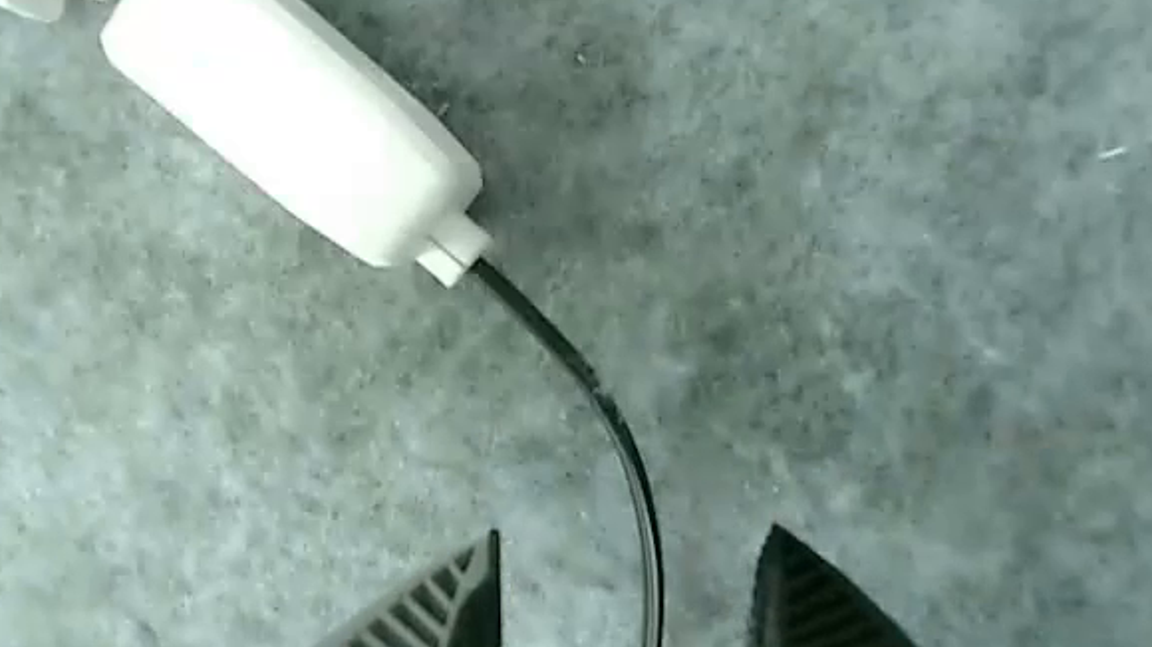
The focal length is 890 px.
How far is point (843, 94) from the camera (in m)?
0.137
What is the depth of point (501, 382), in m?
0.154
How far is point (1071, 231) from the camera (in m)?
0.135
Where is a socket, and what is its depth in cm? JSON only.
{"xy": [288, 102], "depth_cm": 12.6}
